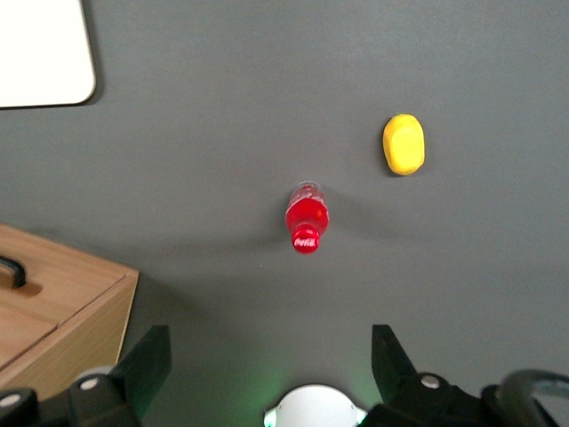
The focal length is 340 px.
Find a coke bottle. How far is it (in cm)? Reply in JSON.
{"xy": [307, 220], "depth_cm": 36.6}
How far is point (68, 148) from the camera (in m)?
0.514
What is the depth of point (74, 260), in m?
0.528
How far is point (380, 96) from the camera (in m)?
0.473
